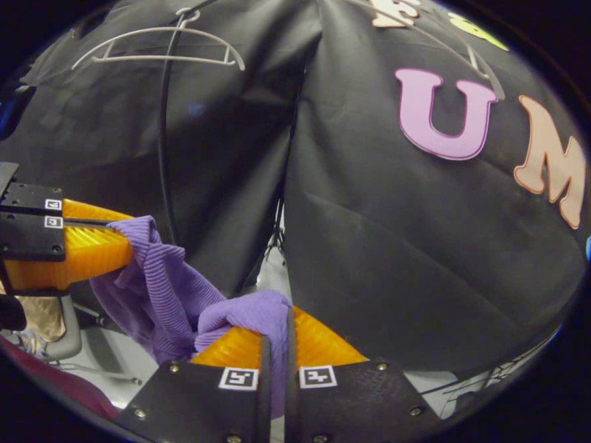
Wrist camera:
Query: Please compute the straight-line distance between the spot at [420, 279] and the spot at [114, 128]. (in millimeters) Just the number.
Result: 821
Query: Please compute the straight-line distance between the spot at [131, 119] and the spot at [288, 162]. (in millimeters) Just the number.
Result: 533
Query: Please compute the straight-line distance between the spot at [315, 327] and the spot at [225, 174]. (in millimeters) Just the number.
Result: 584
